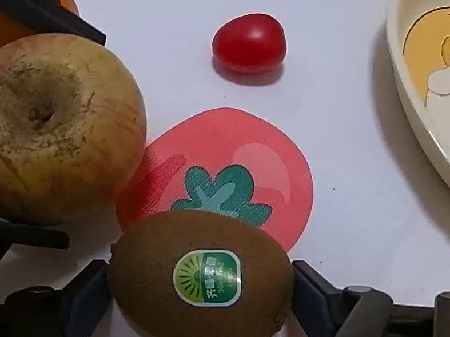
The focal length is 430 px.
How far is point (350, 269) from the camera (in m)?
0.166
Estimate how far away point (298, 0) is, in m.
0.234
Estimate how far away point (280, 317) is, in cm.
12.1
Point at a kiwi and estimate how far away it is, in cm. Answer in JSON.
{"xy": [199, 288], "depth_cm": 11.5}
